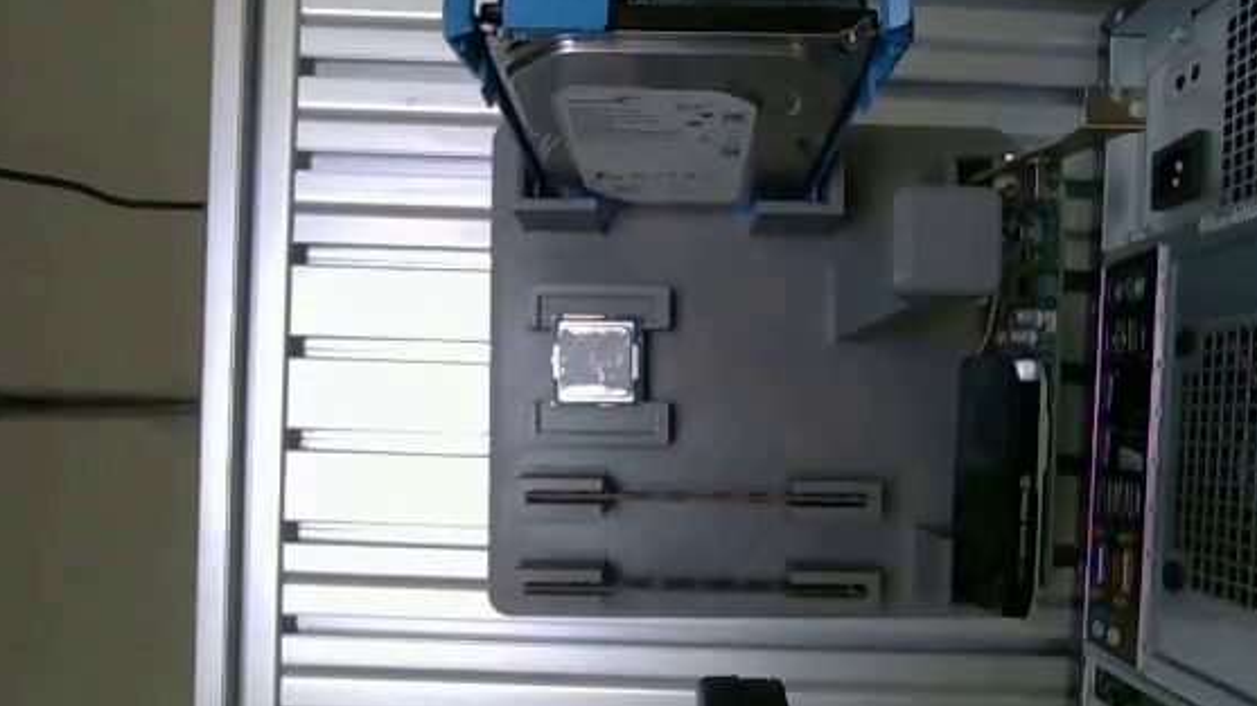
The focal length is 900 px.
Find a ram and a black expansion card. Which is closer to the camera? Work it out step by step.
Ram: pixel (702, 492), depth ≈ 37.1 cm
Black expansion card: pixel (998, 477), depth ≈ 31.0 cm
Comparison: 31.0 < 37.1
Closer to the camera: black expansion card
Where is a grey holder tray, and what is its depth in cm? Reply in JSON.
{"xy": [881, 366], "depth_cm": 37.1}
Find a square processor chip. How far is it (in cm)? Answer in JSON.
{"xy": [594, 359], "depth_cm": 35.9}
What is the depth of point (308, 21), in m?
0.375
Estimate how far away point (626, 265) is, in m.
0.369
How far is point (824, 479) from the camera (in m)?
0.368
